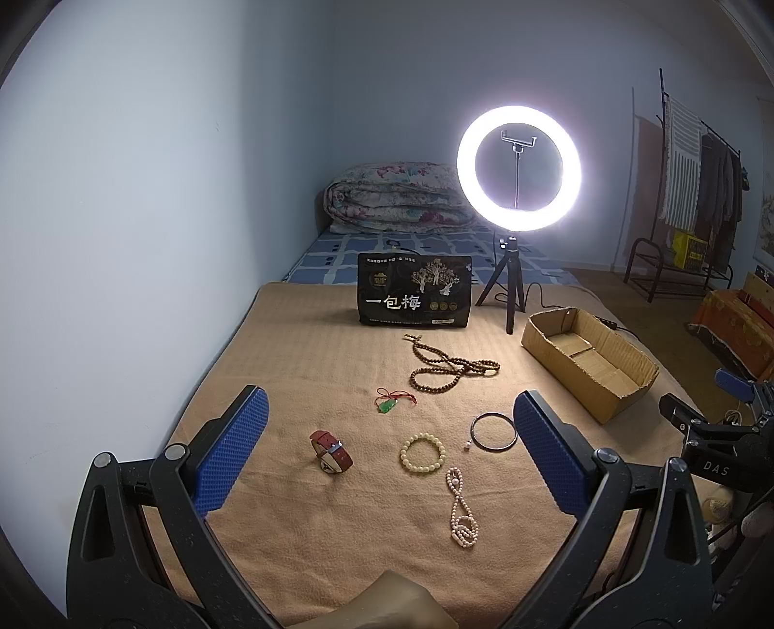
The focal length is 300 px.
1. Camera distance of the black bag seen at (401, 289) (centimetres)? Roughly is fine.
61 centimetres
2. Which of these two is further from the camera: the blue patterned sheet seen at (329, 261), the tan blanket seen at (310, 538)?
The blue patterned sheet
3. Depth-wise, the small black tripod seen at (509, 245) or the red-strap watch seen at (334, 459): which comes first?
The red-strap watch
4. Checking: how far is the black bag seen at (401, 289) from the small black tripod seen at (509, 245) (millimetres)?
250 millimetres
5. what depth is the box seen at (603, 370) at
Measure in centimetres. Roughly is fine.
46 centimetres
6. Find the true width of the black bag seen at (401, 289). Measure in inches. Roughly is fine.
6 inches
